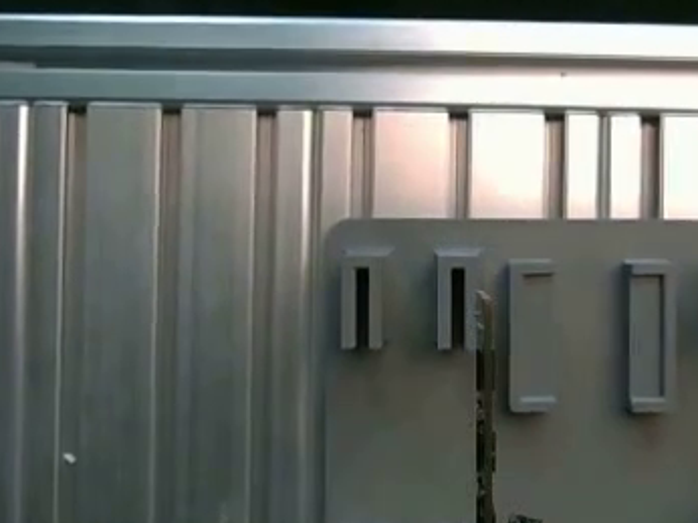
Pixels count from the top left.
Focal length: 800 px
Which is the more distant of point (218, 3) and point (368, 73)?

Point (218, 3)

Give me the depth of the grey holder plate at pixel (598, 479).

12.5 inches

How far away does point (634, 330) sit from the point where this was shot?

12.0 inches

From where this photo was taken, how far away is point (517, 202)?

12.7 inches

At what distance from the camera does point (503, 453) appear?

12.6 inches

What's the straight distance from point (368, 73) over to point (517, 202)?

3.2 inches

